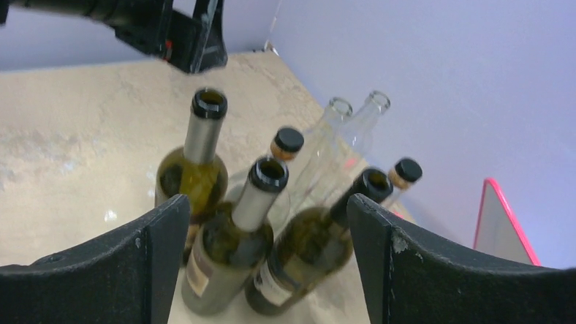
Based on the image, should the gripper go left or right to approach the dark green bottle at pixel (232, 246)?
left
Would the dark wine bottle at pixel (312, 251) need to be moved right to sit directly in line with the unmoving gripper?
Nope.
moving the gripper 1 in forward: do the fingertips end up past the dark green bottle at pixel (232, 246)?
Nope.
